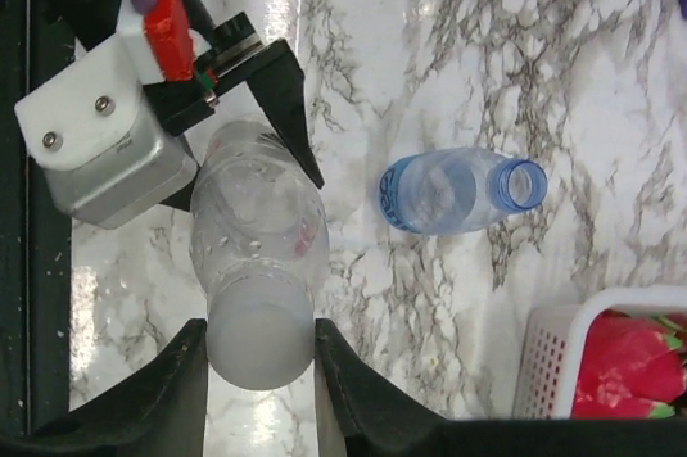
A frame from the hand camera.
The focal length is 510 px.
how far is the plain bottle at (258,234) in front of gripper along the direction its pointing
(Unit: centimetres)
4.2 cm
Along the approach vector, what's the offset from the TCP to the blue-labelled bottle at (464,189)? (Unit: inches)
6.2 in
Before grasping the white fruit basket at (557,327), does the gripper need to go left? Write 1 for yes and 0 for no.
0
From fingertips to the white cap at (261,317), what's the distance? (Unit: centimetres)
1.2 cm
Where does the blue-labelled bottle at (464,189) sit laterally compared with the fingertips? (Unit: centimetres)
Right by 12.0 cm
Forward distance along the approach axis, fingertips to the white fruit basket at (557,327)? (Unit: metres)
0.144 m
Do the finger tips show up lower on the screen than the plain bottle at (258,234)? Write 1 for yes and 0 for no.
1
